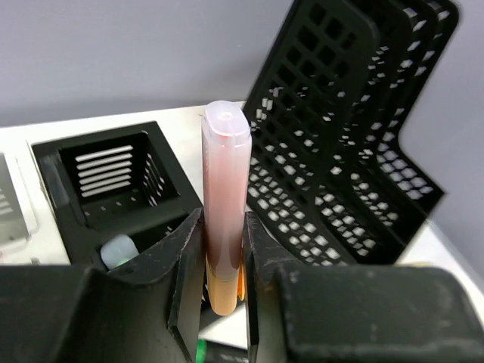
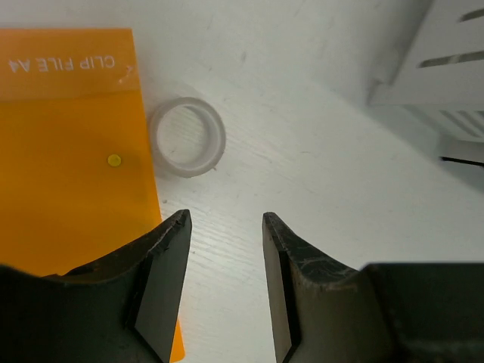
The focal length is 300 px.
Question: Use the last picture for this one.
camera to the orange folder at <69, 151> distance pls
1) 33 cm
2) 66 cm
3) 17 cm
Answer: 3

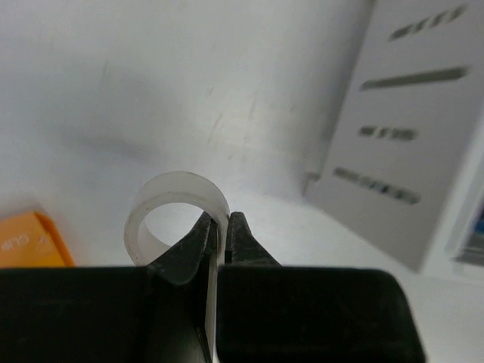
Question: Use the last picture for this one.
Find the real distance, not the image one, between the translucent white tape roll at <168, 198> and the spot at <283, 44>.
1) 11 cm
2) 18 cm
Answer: 2

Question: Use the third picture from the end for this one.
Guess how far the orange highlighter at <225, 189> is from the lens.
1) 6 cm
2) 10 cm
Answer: 2

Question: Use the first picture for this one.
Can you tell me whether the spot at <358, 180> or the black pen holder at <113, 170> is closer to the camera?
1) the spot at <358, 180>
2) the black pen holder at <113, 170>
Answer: 2

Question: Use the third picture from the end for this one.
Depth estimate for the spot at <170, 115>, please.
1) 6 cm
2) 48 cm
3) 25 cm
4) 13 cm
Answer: 2

